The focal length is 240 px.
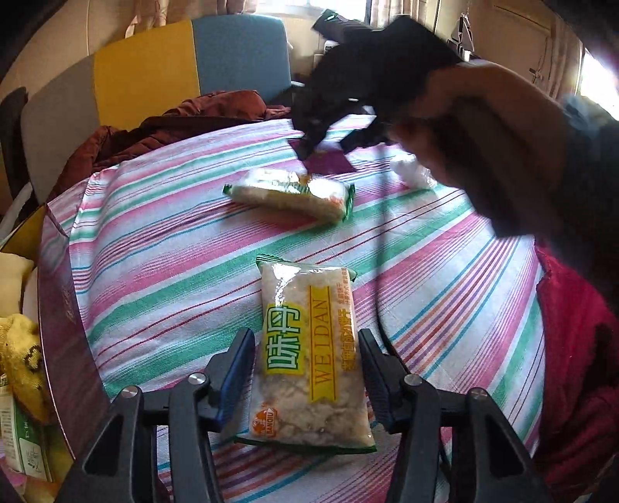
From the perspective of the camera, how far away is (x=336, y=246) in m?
0.172

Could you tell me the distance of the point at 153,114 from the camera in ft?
1.833

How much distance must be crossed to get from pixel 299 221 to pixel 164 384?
0.149m

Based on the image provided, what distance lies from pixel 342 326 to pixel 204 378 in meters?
0.064

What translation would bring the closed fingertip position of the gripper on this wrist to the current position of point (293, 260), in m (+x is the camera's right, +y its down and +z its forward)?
(-0.007, -0.041, 0.029)

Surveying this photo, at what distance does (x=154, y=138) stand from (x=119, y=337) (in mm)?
412

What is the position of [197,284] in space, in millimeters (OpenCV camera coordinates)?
(-68, 10, 141)

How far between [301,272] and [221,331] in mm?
55

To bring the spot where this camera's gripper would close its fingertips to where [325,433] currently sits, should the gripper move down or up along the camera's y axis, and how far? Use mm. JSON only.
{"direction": "down", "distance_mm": 29}

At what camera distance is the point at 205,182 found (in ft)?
0.722

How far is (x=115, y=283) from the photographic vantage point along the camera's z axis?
13.5cm

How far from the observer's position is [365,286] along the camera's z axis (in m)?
0.151

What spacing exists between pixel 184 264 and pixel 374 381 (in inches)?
5.42

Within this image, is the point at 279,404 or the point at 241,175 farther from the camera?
the point at 241,175

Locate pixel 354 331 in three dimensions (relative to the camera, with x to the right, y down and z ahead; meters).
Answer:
(0.024, 0.029, 0.108)

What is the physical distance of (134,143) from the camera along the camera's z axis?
344 mm

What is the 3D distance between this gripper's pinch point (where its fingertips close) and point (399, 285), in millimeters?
73

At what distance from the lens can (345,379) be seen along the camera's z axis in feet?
0.300

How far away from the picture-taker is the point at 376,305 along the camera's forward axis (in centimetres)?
14.2

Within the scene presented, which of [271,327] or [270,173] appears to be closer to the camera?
[271,327]

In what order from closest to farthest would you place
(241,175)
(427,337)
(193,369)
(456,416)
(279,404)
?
(456,416) < (279,404) < (193,369) < (427,337) < (241,175)

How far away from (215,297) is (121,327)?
0.068 meters

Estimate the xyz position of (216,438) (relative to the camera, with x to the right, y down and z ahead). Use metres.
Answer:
(-0.042, 0.079, 0.086)

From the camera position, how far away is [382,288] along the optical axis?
0.150m

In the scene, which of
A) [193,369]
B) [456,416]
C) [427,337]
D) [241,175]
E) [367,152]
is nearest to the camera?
[456,416]

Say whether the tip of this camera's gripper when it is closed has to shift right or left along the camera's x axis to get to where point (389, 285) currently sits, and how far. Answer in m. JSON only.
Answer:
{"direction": "right", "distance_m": 0.057}
